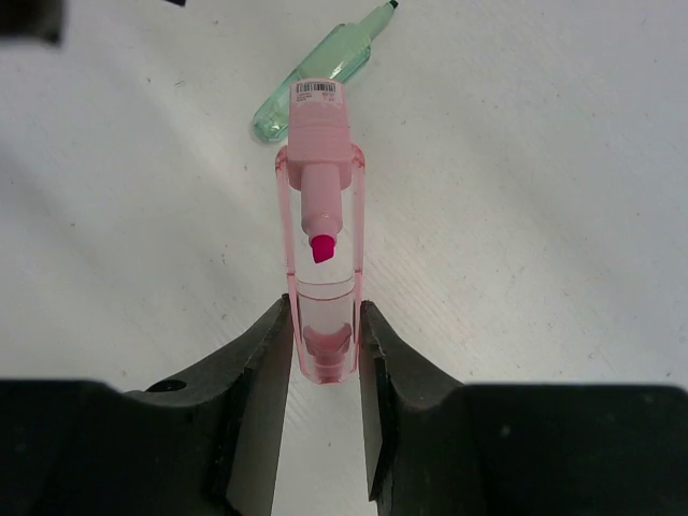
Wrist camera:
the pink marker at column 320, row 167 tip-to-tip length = 10.2cm
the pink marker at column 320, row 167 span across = 2.4cm
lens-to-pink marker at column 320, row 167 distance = 11.4cm
